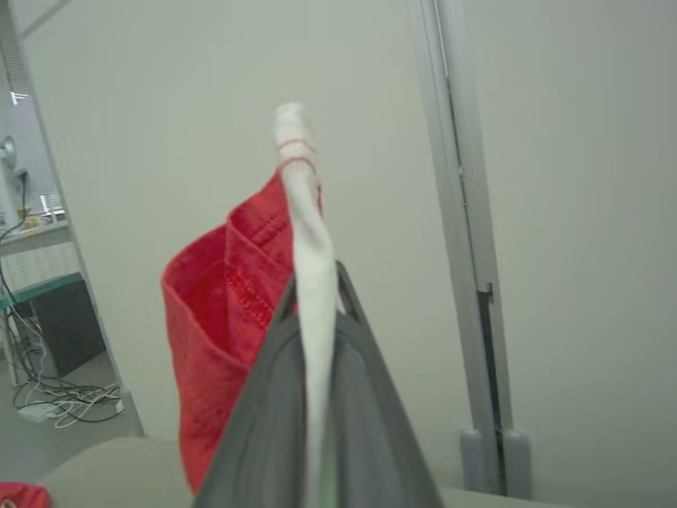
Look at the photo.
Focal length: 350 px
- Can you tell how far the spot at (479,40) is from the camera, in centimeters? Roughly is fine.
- Approximately 49 cm
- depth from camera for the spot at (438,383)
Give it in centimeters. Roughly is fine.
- Approximately 62 cm
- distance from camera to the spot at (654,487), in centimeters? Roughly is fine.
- Approximately 52 cm
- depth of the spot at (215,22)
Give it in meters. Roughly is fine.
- Approximately 0.63 m
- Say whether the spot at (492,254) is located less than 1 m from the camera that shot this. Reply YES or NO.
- YES
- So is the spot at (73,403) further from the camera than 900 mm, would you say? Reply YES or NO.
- YES
